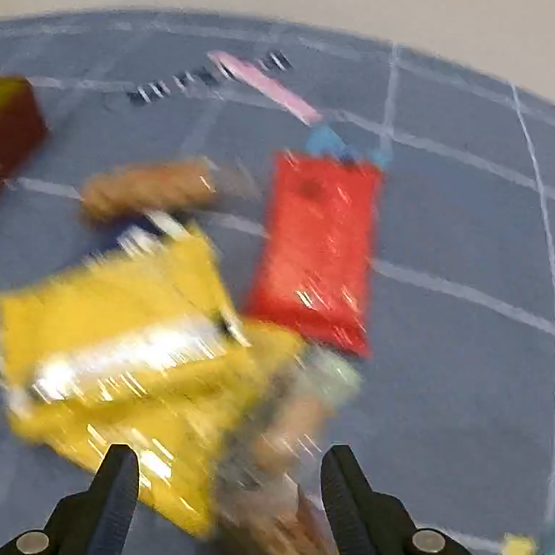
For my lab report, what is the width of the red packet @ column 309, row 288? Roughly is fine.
Around 5 cm across.

